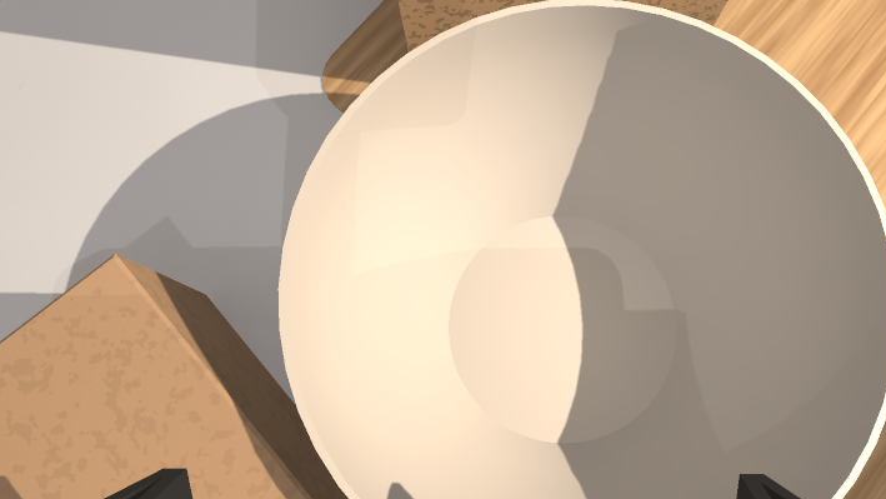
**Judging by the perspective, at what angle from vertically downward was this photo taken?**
approx. 14 degrees

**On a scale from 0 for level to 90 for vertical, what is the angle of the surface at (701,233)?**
approx. 54 degrees

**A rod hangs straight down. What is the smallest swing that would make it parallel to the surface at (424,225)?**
approx. 35 degrees

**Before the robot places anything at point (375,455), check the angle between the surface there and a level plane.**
approx. 71 degrees

